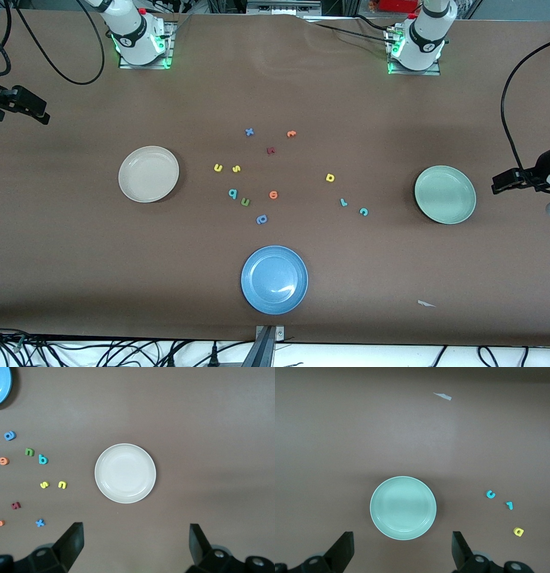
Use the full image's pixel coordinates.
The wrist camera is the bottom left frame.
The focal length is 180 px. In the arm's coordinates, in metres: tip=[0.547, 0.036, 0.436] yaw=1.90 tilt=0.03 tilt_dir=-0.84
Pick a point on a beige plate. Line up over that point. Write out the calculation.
Beige plate: pixel (125, 472)
Going straight down, the gripper lands at: (148, 463)
Error right in the picture ≈ -0.080 m
Error up in the picture ≈ -0.031 m
Picture right, in the arm's axes = (cos(yaw), sin(yaw)) = (cos(1.90), sin(1.90)) = (-0.323, 0.946)
Picture up, in the arm's axes = (-sin(yaw), cos(yaw)) = (-0.946, -0.323)
Move = error right * picture right + error up * picture up = -0.080 * (-0.323, 0.946) + (-0.031) * (-0.946, -0.323) = (0.055, -0.066) m
New position = tip + move = (0.547, 0.036) + (0.055, -0.066) = (0.602, -0.030) m
Length of the move = sqrt(0.055^2 + (-0.066)^2) = 0.086 m
Lined up already (within 0.02 m)? 0.086 >= 0.02, so no
